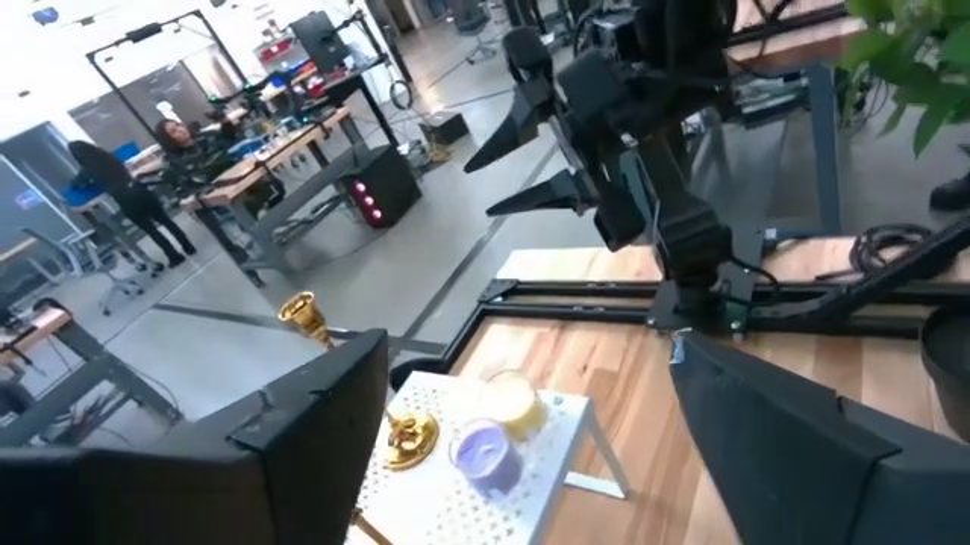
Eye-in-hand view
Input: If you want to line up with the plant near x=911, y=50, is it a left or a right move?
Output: right
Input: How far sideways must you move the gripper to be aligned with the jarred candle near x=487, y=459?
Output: left: 12 millimeters
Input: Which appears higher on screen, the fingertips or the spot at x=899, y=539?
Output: the fingertips
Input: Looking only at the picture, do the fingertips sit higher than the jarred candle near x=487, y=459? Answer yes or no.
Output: yes
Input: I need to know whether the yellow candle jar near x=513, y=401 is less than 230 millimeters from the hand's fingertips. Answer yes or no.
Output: no
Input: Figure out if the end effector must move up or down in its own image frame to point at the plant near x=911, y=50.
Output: up
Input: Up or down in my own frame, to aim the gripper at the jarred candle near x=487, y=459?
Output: down
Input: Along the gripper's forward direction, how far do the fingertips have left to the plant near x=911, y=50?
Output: about 250 millimeters
